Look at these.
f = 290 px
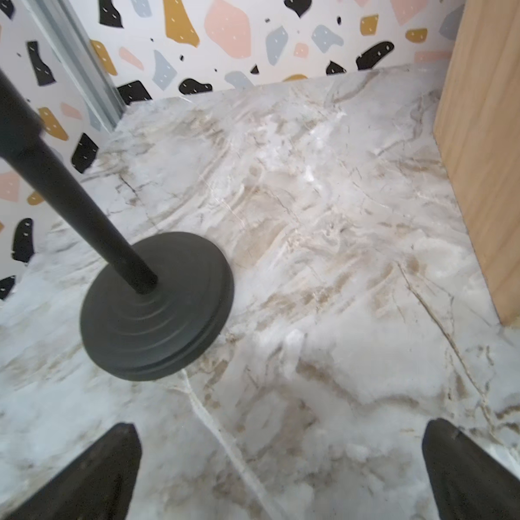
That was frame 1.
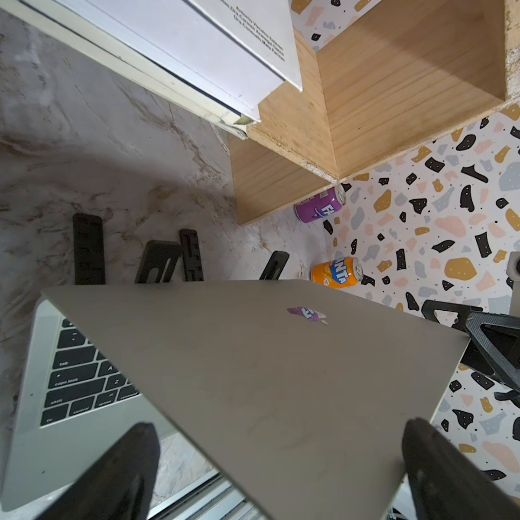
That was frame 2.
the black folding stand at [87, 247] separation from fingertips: 34 centimetres
